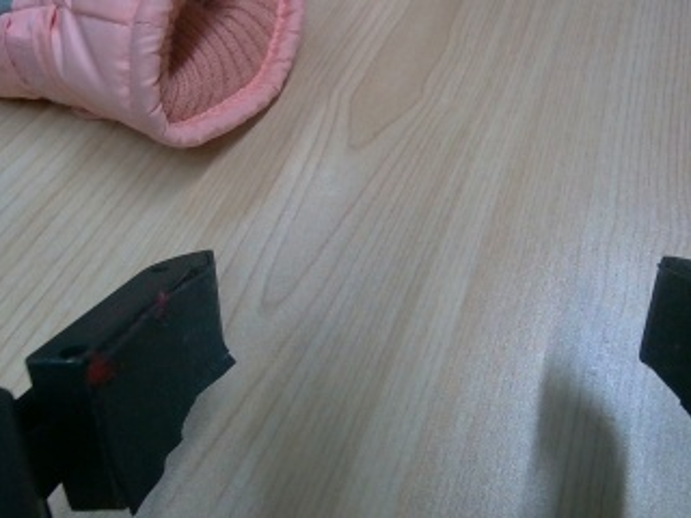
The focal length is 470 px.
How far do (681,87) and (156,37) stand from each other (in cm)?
16.8

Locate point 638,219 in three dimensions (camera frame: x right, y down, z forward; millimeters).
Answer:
(84, -12, 127)

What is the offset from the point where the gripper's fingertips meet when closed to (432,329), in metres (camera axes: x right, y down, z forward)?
(0.002, 0.010, 0.005)

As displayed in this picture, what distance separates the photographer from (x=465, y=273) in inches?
4.88

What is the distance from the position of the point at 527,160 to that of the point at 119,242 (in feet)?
0.41

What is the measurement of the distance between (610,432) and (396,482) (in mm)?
49

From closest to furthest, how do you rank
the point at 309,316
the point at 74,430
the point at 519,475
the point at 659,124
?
the point at 74,430, the point at 519,475, the point at 309,316, the point at 659,124

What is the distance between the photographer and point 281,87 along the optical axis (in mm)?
166

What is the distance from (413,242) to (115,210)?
89 mm

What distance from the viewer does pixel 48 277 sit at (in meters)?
0.14

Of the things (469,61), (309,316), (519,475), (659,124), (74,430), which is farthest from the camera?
(469,61)

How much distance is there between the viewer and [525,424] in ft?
0.34

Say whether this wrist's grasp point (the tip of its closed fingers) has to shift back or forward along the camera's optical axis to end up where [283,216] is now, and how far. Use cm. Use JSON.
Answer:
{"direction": "forward", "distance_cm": 2.7}

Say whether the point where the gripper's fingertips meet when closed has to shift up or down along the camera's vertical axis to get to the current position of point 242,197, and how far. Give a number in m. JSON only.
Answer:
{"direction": "up", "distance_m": 0.026}

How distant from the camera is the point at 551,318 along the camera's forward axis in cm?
11.5

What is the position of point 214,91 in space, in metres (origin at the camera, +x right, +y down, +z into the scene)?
(-0.040, -0.052, 0.150)

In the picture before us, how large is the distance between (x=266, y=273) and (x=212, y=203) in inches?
1.20

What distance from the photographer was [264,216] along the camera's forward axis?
0.459ft

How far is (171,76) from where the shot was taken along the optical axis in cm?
14.6

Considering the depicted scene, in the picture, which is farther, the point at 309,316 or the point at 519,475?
the point at 309,316

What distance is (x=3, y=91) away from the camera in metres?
0.17

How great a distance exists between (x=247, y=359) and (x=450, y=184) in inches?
3.00

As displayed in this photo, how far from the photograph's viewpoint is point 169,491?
10.4 cm

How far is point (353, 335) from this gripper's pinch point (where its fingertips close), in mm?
22

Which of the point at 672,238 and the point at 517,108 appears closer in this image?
the point at 672,238

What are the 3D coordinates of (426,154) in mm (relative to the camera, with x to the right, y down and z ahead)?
(26, -33, 147)

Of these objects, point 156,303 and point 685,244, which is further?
point 685,244
